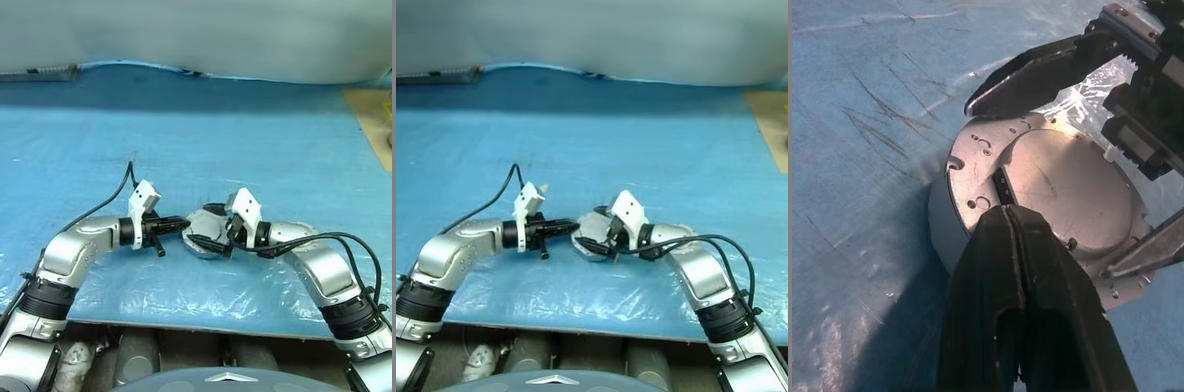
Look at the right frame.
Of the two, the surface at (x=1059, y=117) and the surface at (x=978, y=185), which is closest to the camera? the surface at (x=978, y=185)
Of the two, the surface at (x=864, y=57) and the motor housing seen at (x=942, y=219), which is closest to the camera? the motor housing seen at (x=942, y=219)
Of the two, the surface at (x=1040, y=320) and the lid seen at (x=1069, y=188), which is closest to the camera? the surface at (x=1040, y=320)
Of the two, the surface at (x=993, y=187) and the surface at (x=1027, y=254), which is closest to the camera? the surface at (x=1027, y=254)
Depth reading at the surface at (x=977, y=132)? 12.9 cm
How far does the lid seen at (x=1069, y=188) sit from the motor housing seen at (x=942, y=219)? 5.2 cm
